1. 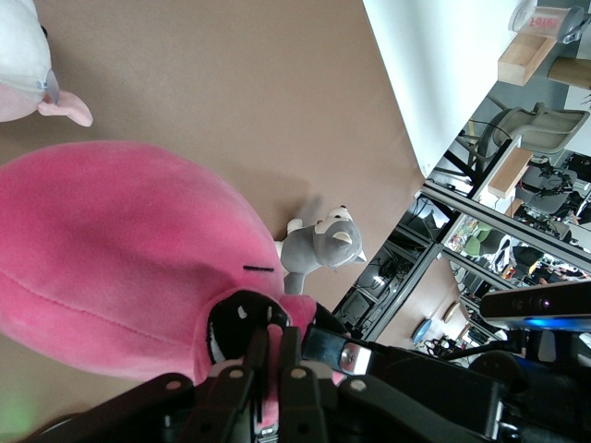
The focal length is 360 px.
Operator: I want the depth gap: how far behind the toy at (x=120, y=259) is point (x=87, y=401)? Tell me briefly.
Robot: Around 45.3cm deeper.
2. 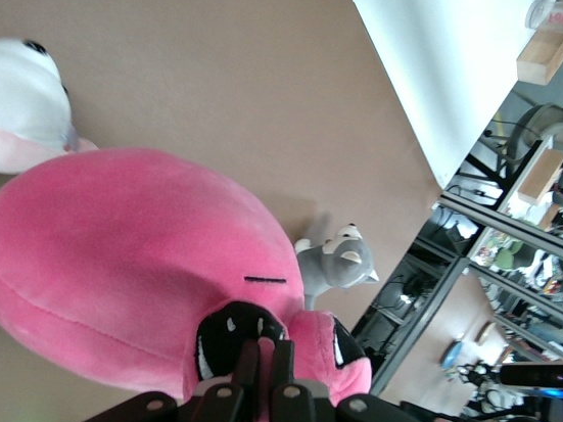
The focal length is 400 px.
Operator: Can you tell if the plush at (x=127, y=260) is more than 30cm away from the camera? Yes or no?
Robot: no
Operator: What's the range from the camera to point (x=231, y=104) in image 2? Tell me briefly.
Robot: About 61.9cm from the camera.
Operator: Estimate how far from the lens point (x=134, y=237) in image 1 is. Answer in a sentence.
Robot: It's 18.4cm away.
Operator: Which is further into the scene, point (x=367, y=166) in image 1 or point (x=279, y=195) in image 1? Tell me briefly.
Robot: Farther: point (x=367, y=166) in image 1
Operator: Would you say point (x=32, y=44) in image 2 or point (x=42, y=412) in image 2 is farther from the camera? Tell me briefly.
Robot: Point (x=42, y=412) in image 2.
